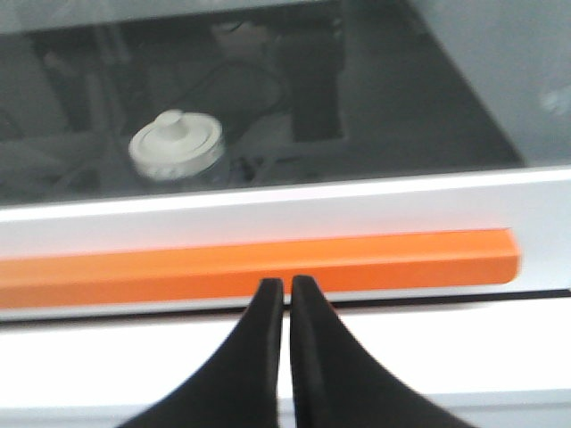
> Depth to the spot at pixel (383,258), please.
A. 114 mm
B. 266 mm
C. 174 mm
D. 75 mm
B
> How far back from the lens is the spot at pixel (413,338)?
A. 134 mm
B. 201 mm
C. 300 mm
C
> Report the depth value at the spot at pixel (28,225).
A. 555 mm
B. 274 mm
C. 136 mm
B
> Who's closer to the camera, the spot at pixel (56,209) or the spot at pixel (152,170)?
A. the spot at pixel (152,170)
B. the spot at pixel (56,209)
B
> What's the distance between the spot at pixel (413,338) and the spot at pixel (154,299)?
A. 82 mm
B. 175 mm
B
